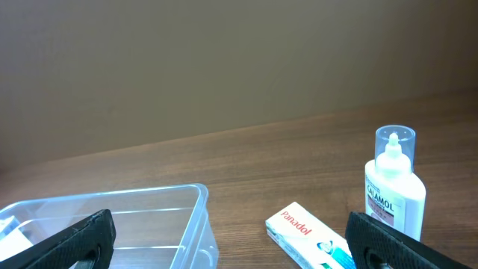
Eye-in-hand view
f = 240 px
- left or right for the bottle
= right
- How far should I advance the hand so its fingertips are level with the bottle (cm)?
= 10.1
